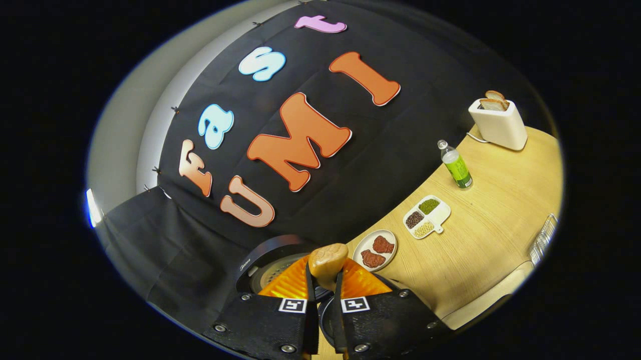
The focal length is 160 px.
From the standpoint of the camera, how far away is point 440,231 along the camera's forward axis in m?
0.366

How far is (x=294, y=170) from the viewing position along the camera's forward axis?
684 millimetres

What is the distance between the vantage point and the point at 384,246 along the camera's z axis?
1.738ft

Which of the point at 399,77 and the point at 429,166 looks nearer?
the point at 399,77

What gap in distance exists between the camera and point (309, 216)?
785 millimetres

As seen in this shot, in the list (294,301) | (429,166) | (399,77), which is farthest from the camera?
(429,166)

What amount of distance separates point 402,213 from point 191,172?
1.180m

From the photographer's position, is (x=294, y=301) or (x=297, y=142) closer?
(x=294, y=301)

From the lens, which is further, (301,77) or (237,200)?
(237,200)

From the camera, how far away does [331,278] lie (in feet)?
0.346

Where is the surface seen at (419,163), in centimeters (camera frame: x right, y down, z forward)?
(43.7, -10.1, 61.5)

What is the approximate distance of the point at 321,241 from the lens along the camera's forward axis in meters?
0.860

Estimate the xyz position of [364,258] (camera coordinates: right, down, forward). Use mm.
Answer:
(171, 342, 559)

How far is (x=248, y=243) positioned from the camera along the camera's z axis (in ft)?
3.108

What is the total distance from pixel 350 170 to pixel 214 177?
72.0cm

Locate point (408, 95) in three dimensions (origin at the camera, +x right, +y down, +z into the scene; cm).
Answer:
(35.9, -41.6, 49.3)

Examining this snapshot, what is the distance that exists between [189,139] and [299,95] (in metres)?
0.691

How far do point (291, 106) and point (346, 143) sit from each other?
28.7 cm

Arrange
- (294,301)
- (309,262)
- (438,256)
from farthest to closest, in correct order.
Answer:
(438,256) → (309,262) → (294,301)

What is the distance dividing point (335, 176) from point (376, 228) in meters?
0.337

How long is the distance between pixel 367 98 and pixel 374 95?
0.033 metres

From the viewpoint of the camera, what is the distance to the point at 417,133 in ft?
1.834

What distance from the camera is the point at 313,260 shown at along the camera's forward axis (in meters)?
0.106
